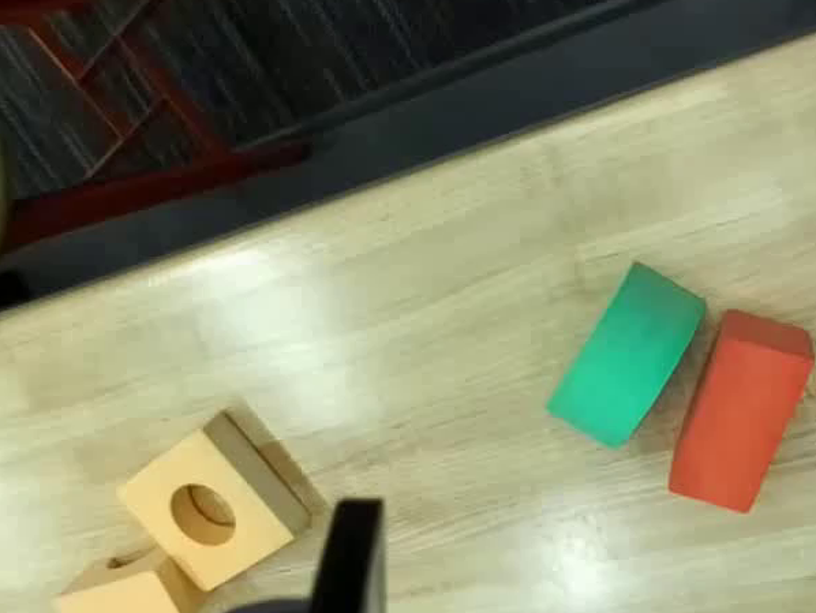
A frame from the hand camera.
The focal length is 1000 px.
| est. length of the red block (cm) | 8.2 |
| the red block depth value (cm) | 41.3 |
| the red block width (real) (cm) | 4.0 |
